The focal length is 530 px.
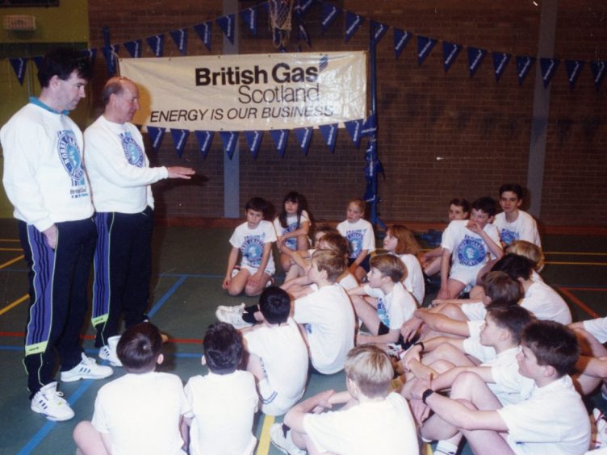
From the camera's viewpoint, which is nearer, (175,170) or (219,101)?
(175,170)

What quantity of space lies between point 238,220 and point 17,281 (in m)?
4.22

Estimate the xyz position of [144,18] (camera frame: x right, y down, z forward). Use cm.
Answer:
(-273, -357, 909)

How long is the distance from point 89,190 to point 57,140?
35 cm

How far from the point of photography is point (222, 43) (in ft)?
29.6

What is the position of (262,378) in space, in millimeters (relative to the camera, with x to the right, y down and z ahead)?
(-239, 889, 3120)

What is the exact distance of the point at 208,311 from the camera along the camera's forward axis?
4.94m

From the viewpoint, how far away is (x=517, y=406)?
2.21 meters

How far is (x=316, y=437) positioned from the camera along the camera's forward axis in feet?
7.14

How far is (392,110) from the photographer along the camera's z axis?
9.04 m

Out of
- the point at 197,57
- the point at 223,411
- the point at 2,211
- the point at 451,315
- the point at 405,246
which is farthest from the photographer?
the point at 2,211

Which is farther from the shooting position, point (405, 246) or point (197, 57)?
point (197, 57)

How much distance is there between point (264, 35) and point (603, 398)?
752 cm

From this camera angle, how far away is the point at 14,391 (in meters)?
3.43

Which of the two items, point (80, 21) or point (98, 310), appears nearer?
point (98, 310)

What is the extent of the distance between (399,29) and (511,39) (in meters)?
1.94

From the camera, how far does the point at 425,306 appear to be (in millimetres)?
5194

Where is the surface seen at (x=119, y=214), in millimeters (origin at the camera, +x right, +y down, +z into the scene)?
(-1258, -85, 3625)

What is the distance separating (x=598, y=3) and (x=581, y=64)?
48.9 inches

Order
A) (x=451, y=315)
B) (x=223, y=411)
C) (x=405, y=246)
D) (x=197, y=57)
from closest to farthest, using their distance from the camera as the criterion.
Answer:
(x=223, y=411)
(x=451, y=315)
(x=405, y=246)
(x=197, y=57)

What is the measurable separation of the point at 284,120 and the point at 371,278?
15.7ft

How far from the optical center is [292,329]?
10.0ft

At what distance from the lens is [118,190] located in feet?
11.8
